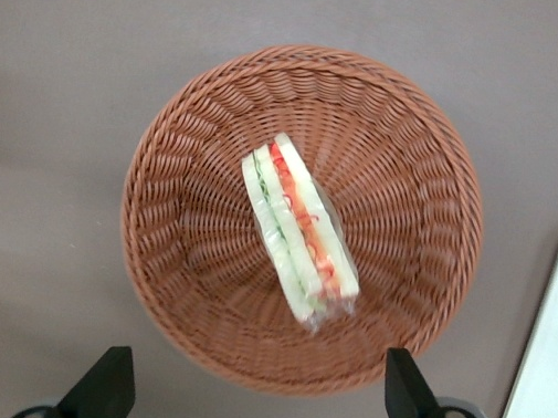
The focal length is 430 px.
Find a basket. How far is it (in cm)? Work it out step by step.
Pixel: (402, 144)
Edge pixels: (155, 319), (446, 119)
Size in pixels = sqrt((446 - 155)^2 + (319 - 119)^2) = 353 px
Real size: about 29.1 cm
Depth = focal length * real size / size in pixels = 430 * 29.1 / 353 = 35.4 cm
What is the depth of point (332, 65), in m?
0.317
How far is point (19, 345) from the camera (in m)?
0.436
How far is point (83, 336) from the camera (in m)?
0.432
